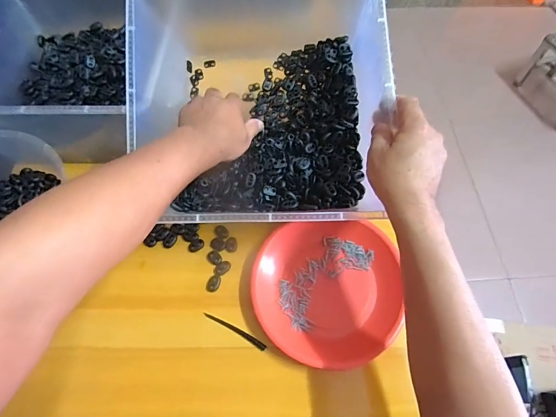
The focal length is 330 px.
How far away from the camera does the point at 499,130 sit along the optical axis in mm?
983

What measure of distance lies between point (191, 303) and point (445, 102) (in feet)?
3.744

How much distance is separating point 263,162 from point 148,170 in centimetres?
19.6

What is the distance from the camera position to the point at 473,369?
0.252 m

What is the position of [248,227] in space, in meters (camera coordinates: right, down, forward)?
(-0.042, 0.026, 0.489)

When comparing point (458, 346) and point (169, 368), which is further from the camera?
point (169, 368)

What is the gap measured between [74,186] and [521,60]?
61.64 inches

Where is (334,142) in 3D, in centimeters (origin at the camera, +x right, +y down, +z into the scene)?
(8.2, -9.6, 47.1)

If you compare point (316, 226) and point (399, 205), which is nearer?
point (399, 205)

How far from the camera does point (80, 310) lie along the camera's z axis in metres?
0.428

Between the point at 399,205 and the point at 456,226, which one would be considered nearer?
the point at 399,205

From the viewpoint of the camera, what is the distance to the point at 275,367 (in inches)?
15.75

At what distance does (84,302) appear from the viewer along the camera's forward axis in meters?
0.434

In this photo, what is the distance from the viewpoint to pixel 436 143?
31.8cm

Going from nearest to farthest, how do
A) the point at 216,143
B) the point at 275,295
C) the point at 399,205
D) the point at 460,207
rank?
the point at 399,205
the point at 216,143
the point at 275,295
the point at 460,207

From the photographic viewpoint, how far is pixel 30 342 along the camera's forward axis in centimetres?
21.5

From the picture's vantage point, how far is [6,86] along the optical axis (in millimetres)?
554

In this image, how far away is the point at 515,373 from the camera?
0.599 meters

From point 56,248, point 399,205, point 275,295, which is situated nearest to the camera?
point 56,248

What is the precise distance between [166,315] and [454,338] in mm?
337

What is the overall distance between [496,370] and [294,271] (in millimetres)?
250

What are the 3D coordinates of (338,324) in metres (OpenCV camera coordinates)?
(0.077, 0.144, 0.418)

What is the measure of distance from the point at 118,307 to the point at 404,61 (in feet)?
4.317
